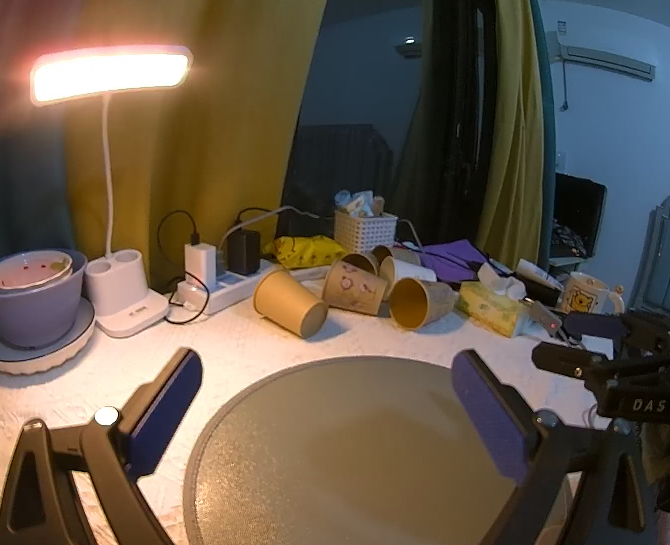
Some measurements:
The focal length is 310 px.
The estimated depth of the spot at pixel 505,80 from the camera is 35.4 inches.
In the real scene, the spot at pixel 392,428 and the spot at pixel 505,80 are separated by 50.1 inches, point to point.
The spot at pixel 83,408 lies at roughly 7.3 inches from the camera.
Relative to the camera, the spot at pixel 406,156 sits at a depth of 45.4 inches.
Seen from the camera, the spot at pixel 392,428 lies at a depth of 9.6 inches.
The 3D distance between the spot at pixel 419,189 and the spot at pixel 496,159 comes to 14.0 inches.
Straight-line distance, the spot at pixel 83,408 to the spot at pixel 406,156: 49.1 inches.
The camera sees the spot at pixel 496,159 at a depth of 40.2 inches.
